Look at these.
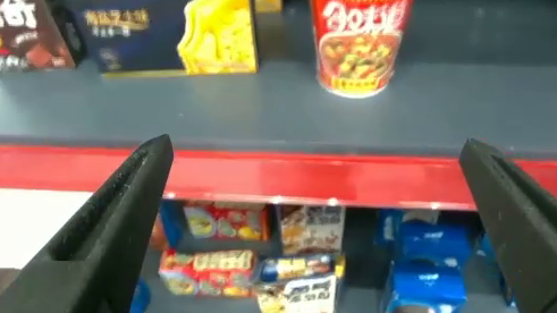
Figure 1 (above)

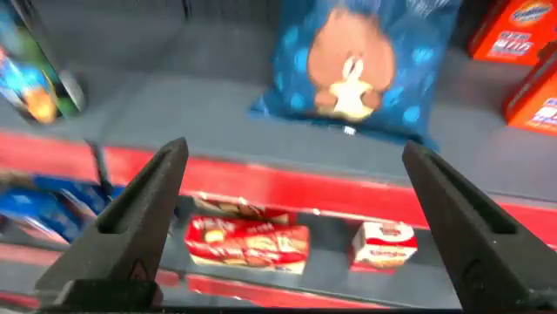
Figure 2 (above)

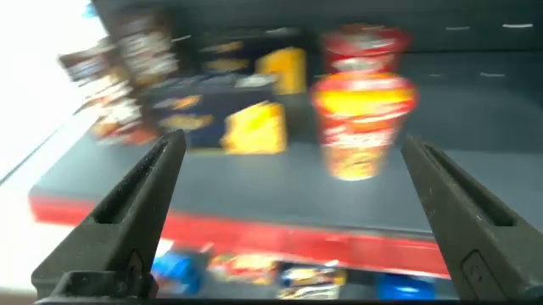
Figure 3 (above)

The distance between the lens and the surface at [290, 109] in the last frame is 44.9 cm.
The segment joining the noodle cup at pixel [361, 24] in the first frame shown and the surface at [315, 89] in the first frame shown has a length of 7.8 cm.
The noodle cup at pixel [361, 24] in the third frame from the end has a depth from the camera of 28.0 cm.
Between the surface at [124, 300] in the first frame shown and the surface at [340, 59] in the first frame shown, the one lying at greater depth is the surface at [340, 59] in the first frame shown.
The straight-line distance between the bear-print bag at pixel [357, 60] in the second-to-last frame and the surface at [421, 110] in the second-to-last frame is 8.9 cm.
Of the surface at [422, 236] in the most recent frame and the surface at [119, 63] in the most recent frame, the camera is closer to the surface at [422, 236] in the most recent frame.
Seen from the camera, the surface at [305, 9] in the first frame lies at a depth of 47.0 cm.
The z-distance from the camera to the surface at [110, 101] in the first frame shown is 34.4 cm.
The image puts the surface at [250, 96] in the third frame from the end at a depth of 33.9 cm.
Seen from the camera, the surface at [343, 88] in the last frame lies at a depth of 29.6 cm.
